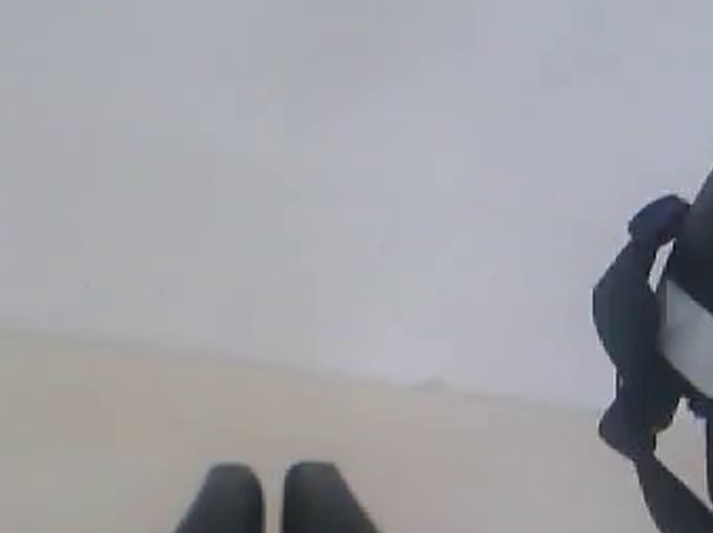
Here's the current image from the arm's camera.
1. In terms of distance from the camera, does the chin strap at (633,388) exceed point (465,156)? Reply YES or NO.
NO.
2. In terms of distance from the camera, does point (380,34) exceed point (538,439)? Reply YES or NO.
NO.
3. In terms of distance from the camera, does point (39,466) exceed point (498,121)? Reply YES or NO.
NO.
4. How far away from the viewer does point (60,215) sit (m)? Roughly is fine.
Depth: 0.66 m.
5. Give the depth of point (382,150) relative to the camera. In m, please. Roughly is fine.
Estimated at 0.69 m.
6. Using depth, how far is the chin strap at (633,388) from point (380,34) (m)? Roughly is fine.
approx 0.37 m
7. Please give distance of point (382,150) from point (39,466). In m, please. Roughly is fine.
It comes to 0.30 m.
